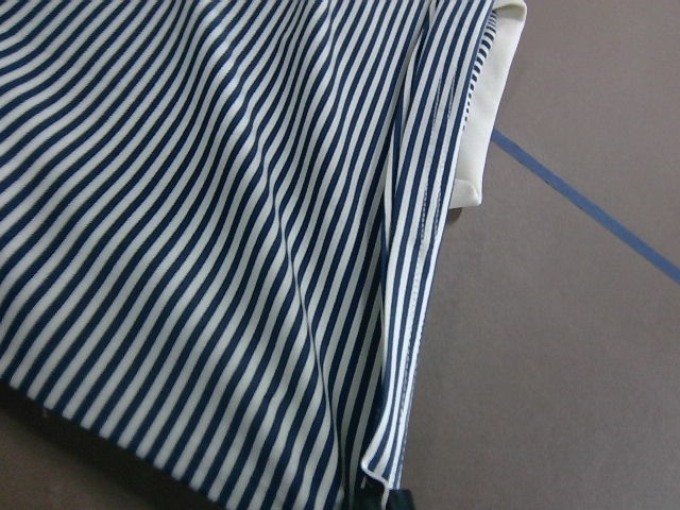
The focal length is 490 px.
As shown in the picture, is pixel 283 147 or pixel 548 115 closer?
pixel 283 147

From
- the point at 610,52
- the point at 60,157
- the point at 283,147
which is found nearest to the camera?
the point at 60,157

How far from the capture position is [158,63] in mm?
212

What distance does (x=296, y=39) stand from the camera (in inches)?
9.06

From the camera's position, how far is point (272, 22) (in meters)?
0.234

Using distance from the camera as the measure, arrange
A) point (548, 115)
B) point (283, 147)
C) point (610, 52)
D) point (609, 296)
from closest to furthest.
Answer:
1. point (283, 147)
2. point (609, 296)
3. point (548, 115)
4. point (610, 52)

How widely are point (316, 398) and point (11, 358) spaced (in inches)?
3.91

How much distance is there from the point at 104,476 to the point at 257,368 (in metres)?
0.058

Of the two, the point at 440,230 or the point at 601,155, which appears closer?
the point at 440,230

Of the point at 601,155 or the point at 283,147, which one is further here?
the point at 601,155

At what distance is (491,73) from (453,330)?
0.513 ft

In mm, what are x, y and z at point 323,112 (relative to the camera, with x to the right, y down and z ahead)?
(-8, -62, 214)

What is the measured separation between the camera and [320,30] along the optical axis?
0.758ft

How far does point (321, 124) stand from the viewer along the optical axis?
0.696 feet

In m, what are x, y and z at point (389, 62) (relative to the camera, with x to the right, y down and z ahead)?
(0.023, -0.092, 0.235)

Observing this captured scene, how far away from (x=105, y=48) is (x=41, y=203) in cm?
7.9

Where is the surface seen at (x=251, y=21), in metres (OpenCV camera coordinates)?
(-0.042, -0.108, 0.230)

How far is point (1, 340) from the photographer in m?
0.158

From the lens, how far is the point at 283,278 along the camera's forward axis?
17.9cm

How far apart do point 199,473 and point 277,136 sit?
0.133m

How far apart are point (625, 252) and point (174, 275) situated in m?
0.243

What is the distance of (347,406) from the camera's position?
0.568 ft

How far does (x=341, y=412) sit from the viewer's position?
172 mm
